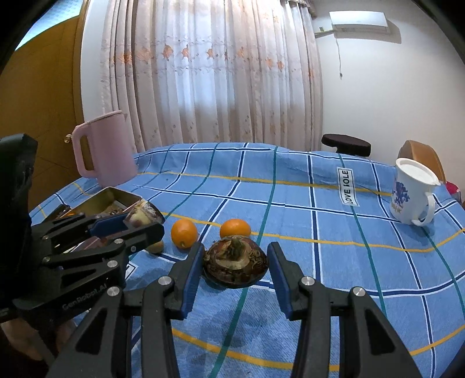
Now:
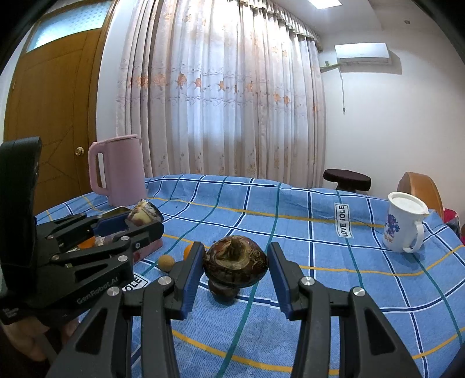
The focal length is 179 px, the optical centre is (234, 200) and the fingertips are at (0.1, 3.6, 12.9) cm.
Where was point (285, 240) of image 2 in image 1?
[284, 209]
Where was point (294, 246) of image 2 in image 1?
[295, 216]
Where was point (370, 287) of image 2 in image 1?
[380, 264]
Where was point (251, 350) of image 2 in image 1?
[248, 344]
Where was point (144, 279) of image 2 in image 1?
[133, 265]
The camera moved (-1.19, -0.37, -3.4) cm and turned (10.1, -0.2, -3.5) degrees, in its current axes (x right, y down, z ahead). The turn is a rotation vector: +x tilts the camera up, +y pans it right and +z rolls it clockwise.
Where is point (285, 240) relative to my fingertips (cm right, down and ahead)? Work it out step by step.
Match in image 1: (284, 209)
Lens distortion: small
Without the rotation = (284, 209) rotated by (-10.1, 0.2, 3.5) degrees = (284, 244)
Parallax in y = 244 - 240 = 4 px, too small to triangulate
Depth by eye ~ 31.1 cm
Right of the camera ~ 9.3 cm
Down from the camera ~ 7.4 cm
Offset = (right, down, depth) - fingertips = (9.3, 7.4, 31.1) - (0.1, 3.6, 12.9) = (9.2, 3.8, 18.2) cm
Is that point where the fingertips would close? no
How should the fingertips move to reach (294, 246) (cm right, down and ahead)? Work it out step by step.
Match in image 1: (295, 216)
Lens distortion: small
Without the rotation = (295, 216) rotated by (-10.1, 0.2, 3.5) degrees = (296, 253)
Parallax in y = 253 - 246 = 7 px, too small to triangulate
Depth by eye ~ 29.2 cm
Right of the camera ~ 10.5 cm
Down from the camera ~ 8.0 cm
Offset = (right, down, depth) - fingertips = (10.5, 8.0, 29.2) - (0.1, 3.6, 12.9) = (10.4, 4.4, 16.3) cm
Is that point where the fingertips would close? no
